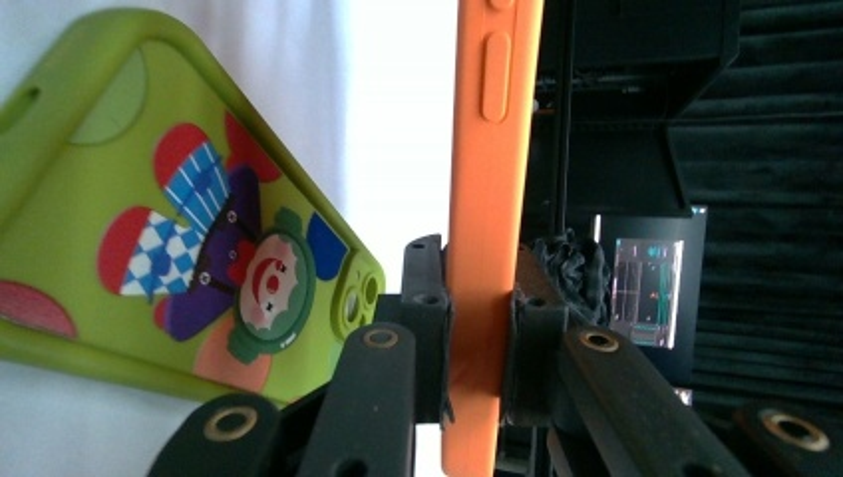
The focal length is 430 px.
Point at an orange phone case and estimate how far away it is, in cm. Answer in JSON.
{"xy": [500, 28], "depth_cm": 6.7}
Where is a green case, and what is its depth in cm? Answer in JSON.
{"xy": [191, 275], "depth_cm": 10.3}
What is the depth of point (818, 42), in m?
2.02
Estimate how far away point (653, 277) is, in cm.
143.5
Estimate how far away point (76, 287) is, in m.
0.08
